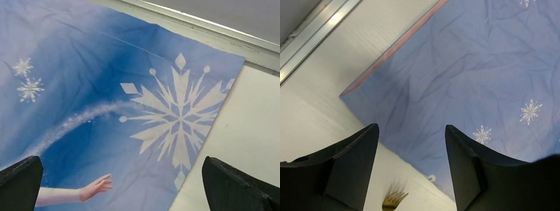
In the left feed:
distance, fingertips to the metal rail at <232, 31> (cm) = 33
